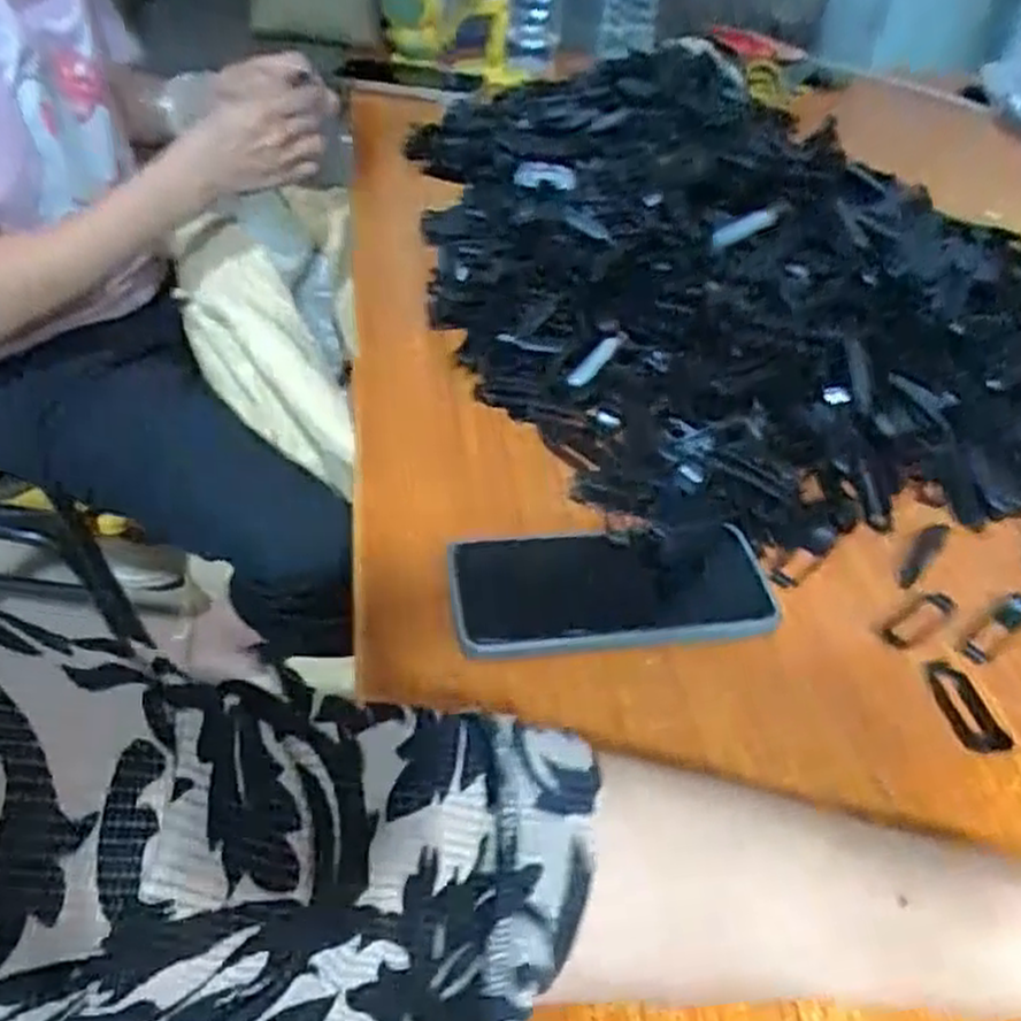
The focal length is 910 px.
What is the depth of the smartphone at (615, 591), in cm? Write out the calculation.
Opposite edges: (450, 604), (768, 583)
True size across the view ≈ 16.3 cm
Apparent size = √((768 - 450)² + (604 - 583)²) = 319 px
Distance = focal length · true size / apparent size = 910 · 16.3 / 319 = 46.5 cm
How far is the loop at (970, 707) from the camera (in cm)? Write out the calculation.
Opposite edges: (929, 662), (996, 752)
True size across the view ≈ 5.4 cm
Apparent size = √((996 - 929)² + (752 - 662)²) = 112 px
Distance = focal length · true size / apparent size = 910 · 5.4 / 112 = 43.9 cm
